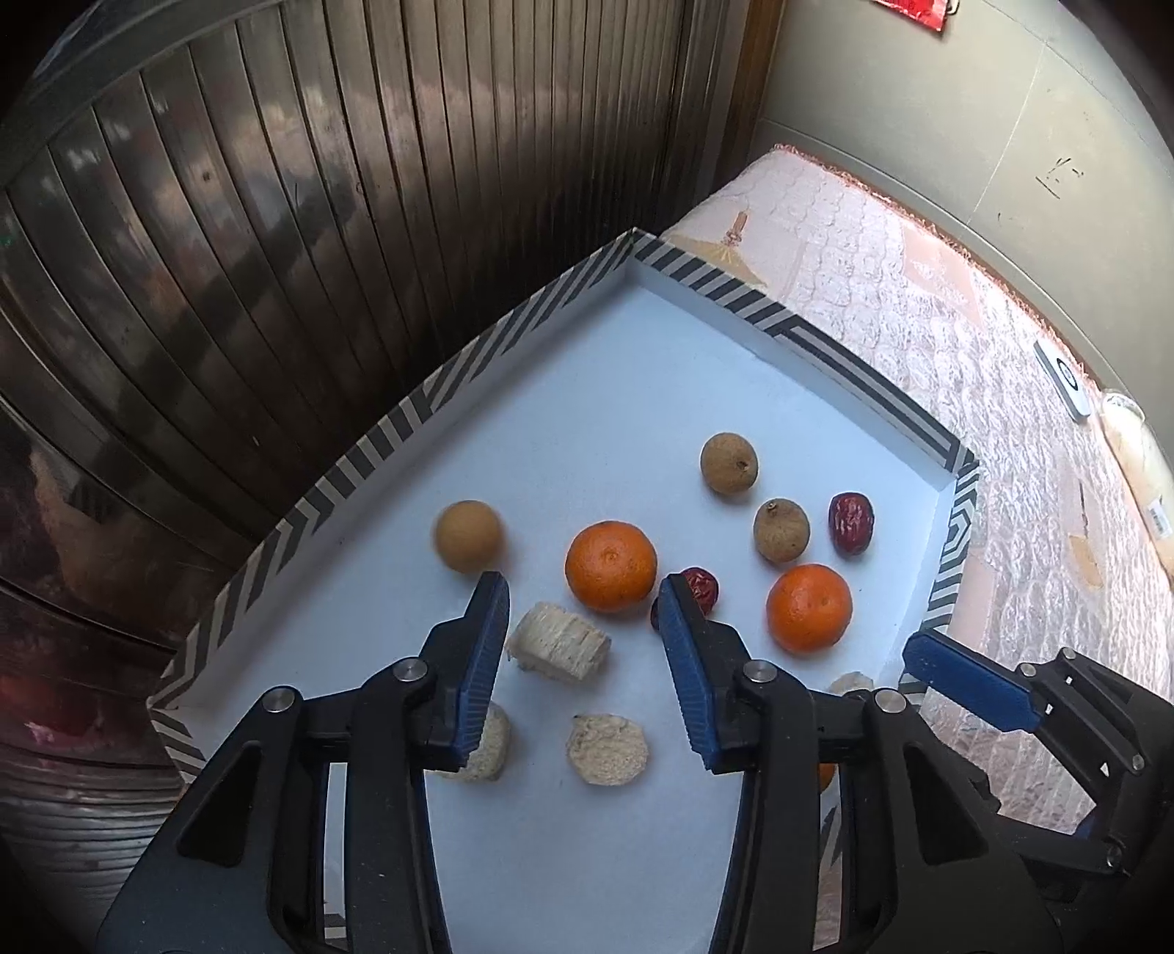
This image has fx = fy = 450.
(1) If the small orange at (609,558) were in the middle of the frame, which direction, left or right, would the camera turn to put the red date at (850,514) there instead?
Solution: right
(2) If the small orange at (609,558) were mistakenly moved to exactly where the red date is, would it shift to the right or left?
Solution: right
